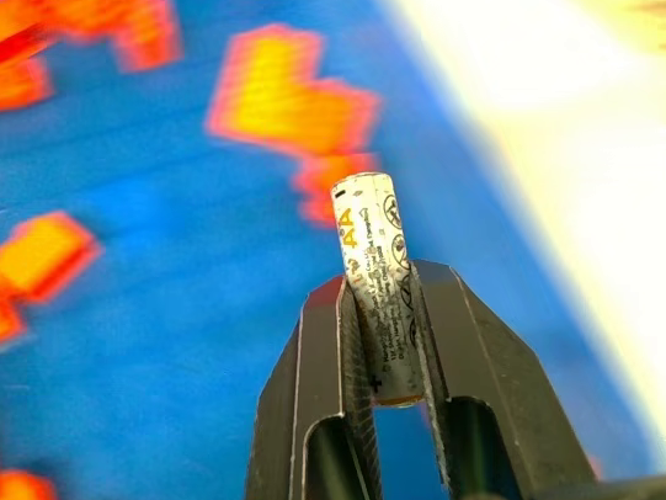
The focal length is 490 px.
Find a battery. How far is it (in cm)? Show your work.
Position in the image: (365, 202)
Opposite edges: (359, 173), (404, 406)
Size in pixels = sqrt((404 - 359)^2 + (406 - 173)^2) = 237 px
Physical size ≈ 4.8 cm
Depth = focal length * physical size / size in pixels = 490 * 4.8 / 237 = 9.9 cm
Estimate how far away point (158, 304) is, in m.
0.198
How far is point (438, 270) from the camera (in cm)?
9.2
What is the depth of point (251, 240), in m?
0.214
